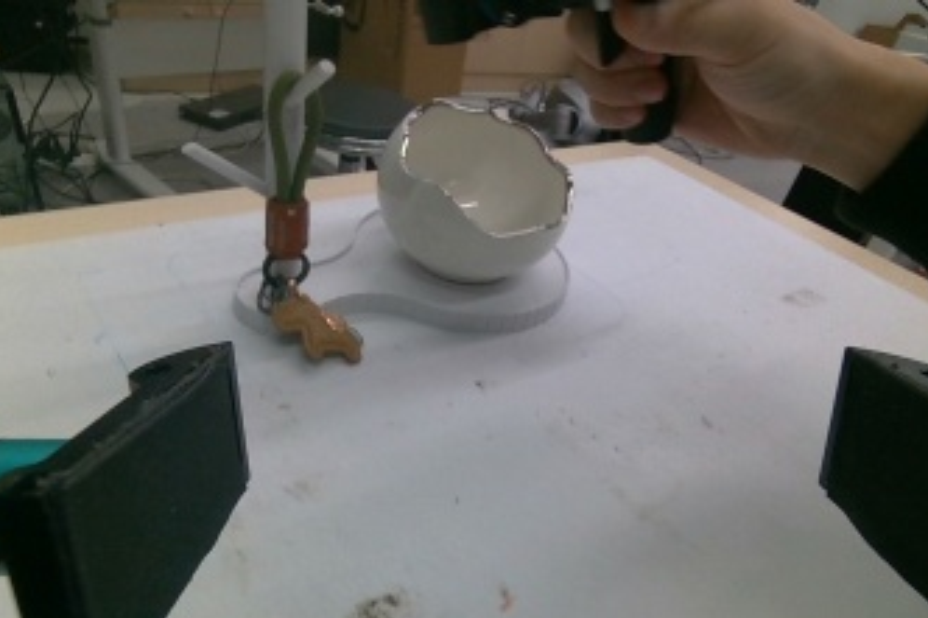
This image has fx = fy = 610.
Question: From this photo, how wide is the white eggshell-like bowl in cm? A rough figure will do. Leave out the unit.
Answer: 13

